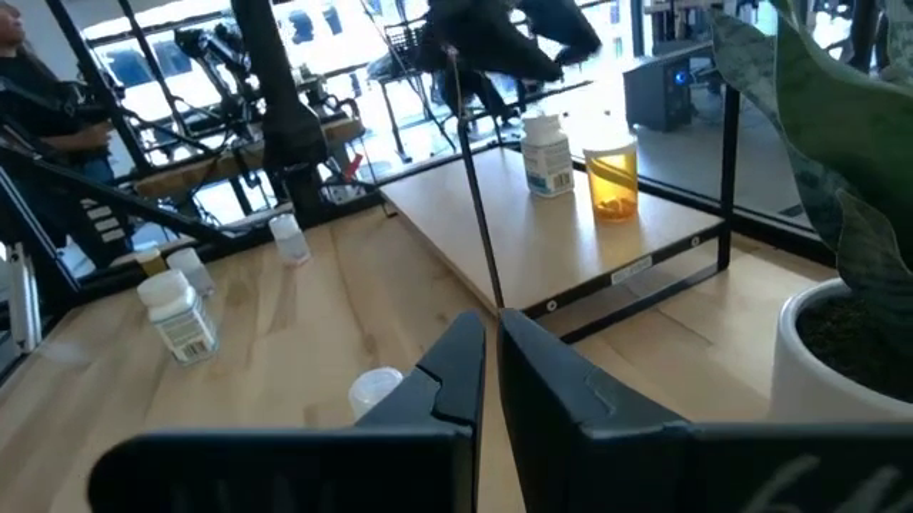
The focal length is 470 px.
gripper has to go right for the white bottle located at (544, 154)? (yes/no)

Yes

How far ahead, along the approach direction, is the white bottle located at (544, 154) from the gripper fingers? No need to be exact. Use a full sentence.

Along the tool axis, the white bottle located at (544, 154) sits beyond the tool tip by 14 inches.

